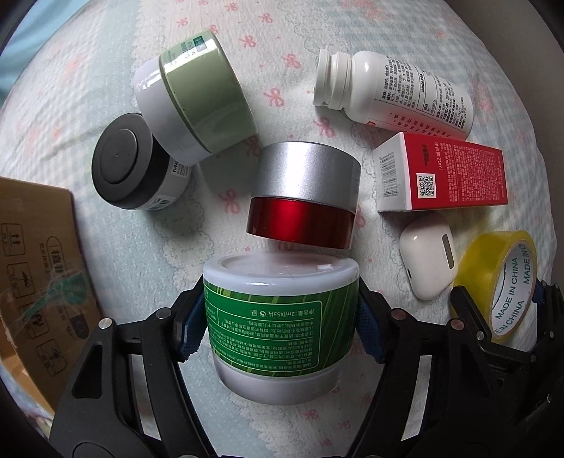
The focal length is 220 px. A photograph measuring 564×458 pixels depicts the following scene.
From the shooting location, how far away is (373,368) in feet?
0.403

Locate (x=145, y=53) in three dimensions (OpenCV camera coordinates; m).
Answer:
(-0.123, -0.146, 0.124)

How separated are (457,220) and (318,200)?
0.124 m

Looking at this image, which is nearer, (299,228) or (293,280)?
(293,280)

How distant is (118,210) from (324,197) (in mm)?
141

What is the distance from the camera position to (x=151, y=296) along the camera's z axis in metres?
0.123

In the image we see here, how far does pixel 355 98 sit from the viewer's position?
0.101m

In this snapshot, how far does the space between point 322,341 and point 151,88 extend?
0.117m

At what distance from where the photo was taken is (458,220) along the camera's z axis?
4.92 inches

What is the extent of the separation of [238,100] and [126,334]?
0.109 metres

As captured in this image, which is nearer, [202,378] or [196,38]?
[196,38]

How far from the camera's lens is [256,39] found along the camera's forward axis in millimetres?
126

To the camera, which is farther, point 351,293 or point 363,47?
point 363,47

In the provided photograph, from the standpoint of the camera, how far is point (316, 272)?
70mm

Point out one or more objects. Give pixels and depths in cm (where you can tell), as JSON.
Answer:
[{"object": "red jar", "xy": [303, 200], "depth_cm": 8.3}, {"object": "cardboard box", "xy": [35, 260]}, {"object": "green-labelled jar", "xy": [278, 327], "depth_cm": 6.0}]

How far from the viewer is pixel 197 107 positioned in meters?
0.076

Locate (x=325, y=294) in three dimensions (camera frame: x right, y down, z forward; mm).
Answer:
(13, 24, 64)

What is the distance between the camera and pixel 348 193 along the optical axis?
0.294 feet
